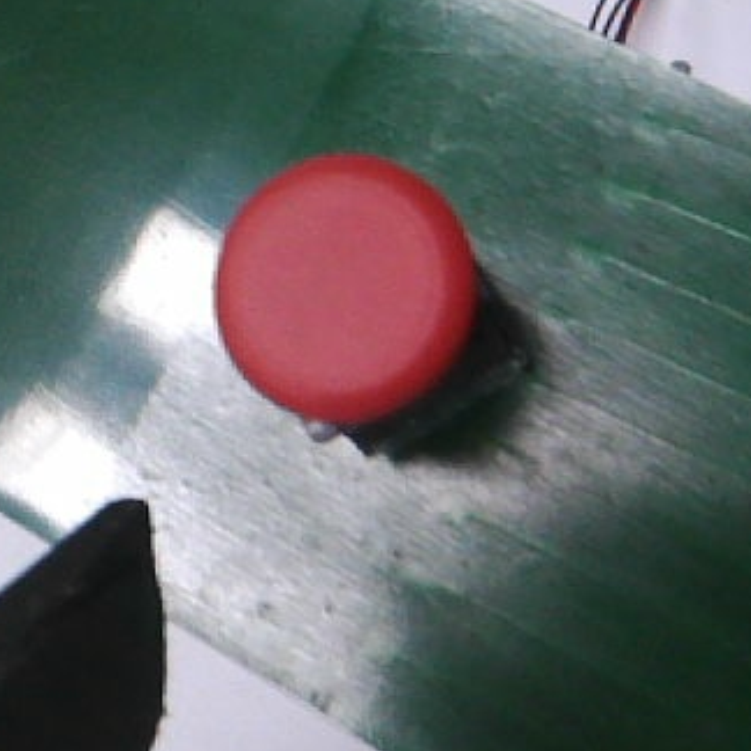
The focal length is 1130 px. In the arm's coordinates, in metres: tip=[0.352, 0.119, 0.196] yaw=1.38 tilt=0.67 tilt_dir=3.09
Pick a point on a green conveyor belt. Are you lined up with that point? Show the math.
Green conveyor belt: pixel (79, 28)
Spot straight below the gripper: (563, 591)
Offset right in the picture ~ -0.099 m
Offset up in the picture ~ 0.121 m
Picture right, in the arm's axes = (cos(yaw), sin(yaw)) = (cos(1.38), sin(1.38)) = (0.190, 0.982)
Picture up, in the arm's axes = (-sin(yaw), cos(yaw)) = (-0.982, 0.190)
Move = offset right * picture right + offset up * picture up = -0.099 * (0.190, 0.982) + 0.121 * (-0.982, 0.190) = (-0.138, -0.074) m
New position = tip + move = (0.352, 0.119) + (-0.138, -0.074) = (0.214, 0.045) m
Length of the move = sqrt((-0.138)**2 + (-0.074)**2) = 0.157 m
Lined up (within 0.02 m)? 0.157 >= 0.02, so no
